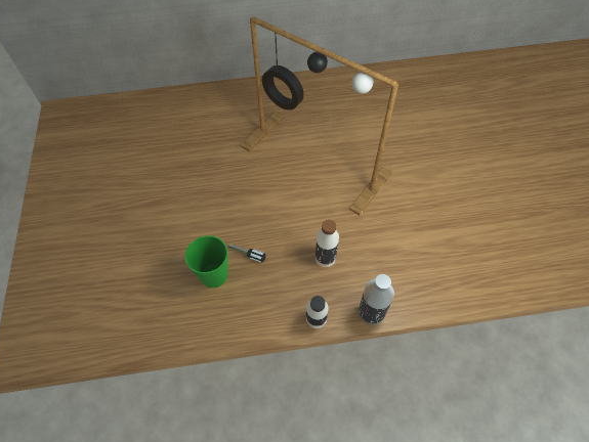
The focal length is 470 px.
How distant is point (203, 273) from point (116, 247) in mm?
292

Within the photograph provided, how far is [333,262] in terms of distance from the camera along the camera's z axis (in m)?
1.083

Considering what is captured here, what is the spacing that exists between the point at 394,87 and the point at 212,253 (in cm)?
52.9

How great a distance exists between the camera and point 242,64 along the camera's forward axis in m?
1.386

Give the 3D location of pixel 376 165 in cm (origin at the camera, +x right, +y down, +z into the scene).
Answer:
(19.3, -13.1, 109.9)

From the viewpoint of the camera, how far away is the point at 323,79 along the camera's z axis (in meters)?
1.420

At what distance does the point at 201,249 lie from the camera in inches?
40.78

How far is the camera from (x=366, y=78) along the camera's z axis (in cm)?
92.2

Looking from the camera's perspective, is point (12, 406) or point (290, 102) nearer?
point (290, 102)

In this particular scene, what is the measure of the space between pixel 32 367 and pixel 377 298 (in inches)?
28.86

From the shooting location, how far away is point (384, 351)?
1765 mm

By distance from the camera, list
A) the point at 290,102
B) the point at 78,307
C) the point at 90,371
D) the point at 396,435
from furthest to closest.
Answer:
the point at 396,435 → the point at 290,102 → the point at 78,307 → the point at 90,371

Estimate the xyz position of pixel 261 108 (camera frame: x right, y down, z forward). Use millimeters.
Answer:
(-87, -296, 1226)

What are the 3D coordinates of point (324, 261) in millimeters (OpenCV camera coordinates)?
(68, 92, 1064)

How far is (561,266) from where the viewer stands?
1086 mm

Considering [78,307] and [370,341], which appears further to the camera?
[370,341]

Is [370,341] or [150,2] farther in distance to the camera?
[370,341]

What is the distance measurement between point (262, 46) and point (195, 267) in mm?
694

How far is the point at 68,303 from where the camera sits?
41.19 inches

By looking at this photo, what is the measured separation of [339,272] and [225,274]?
261mm

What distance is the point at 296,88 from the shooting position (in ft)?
3.580

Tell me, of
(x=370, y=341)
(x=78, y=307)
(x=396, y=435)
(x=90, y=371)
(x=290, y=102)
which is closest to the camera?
(x=90, y=371)

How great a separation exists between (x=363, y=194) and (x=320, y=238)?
0.788ft
